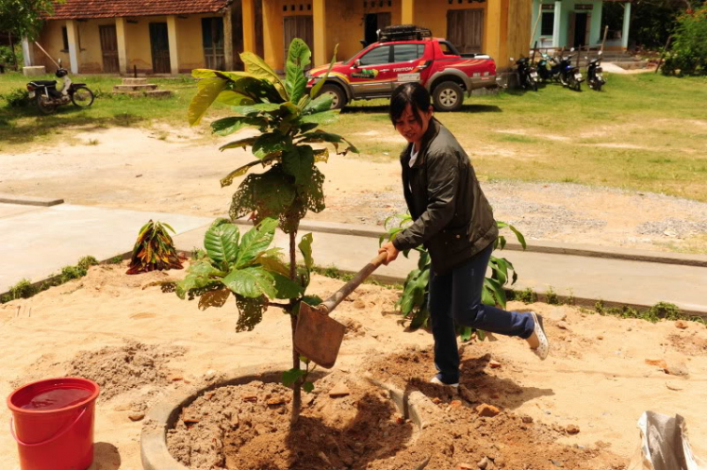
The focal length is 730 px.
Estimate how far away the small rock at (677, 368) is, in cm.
451.6
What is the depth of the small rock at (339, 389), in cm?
409.0
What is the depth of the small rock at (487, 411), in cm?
398.3
